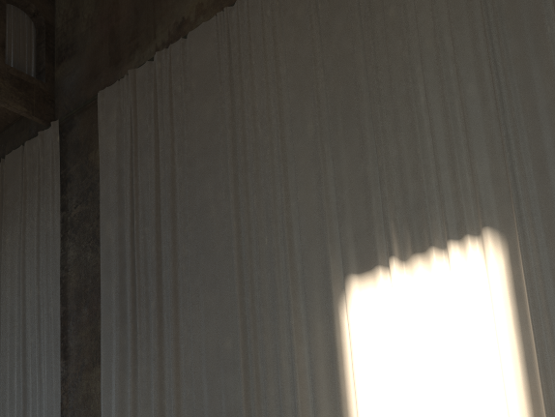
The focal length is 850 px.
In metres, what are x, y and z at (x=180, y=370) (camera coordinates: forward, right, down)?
(10.42, -1.21, 1.99)

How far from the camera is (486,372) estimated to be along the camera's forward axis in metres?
7.74

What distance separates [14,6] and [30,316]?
212 inches

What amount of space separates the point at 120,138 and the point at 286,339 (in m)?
4.63

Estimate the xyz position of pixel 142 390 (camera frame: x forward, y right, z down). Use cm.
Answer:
(1072, -174, 232)

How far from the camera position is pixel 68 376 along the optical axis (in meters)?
12.1

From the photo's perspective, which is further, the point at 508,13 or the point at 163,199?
the point at 163,199

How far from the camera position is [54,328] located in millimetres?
12412

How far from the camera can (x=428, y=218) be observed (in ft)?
28.5

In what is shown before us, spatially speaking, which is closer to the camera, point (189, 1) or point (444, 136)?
point (444, 136)

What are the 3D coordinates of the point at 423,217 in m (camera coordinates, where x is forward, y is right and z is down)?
(8.75, 1.48, 0.10)

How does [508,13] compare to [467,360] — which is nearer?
[467,360]

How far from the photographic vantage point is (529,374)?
296 inches

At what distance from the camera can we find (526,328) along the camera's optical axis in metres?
7.68

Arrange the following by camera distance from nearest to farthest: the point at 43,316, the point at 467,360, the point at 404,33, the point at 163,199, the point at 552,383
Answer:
the point at 552,383 → the point at 467,360 → the point at 404,33 → the point at 163,199 → the point at 43,316

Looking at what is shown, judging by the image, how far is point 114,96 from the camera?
42.6 feet

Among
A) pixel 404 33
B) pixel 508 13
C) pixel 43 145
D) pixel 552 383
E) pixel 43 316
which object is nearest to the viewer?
pixel 552 383

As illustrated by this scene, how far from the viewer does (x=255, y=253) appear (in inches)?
402

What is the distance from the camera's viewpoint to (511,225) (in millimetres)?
8130

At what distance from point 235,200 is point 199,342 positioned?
1.80 metres

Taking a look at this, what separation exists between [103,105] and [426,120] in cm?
571

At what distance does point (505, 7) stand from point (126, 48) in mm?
6378

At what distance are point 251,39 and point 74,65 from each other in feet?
13.6
